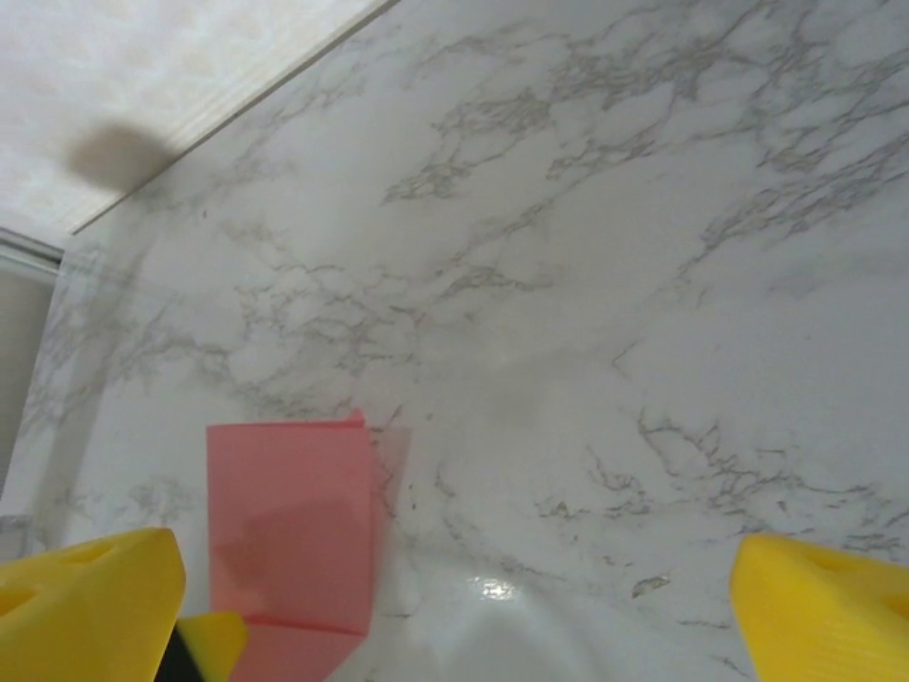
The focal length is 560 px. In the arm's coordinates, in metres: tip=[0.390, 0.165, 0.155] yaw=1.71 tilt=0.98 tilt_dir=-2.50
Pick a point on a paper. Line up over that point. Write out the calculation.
Paper: pixel (294, 510)
Going straight down, the gripper lands at: (688, 568)
Gap right in the image ≈ -0.183 m
Gap up in the image ≈ 0.028 m
Image right, in the arm's axes = (cos(yaw), sin(yaw)) = (cos(1.71), sin(1.71)) = (-0.139, 0.990)
Image up, in the arm's axes = (-sin(yaw), cos(yaw)) = (-0.990, -0.139)
Move = gap right × image right + gap up × image up = -0.183 × (-0.139, 0.990) + 0.028 × (-0.990, -0.139) = (-0.002, -0.185) m
New position = tip + move = (0.390, 0.165) + (-0.002, -0.185) = (0.388, -0.020) m
Distance to move = √((-0.002)² + (-0.185)²) = 0.185 m
Lined up to begin with (within 0.02 m)? 0.185 ≥ 0.02, so no
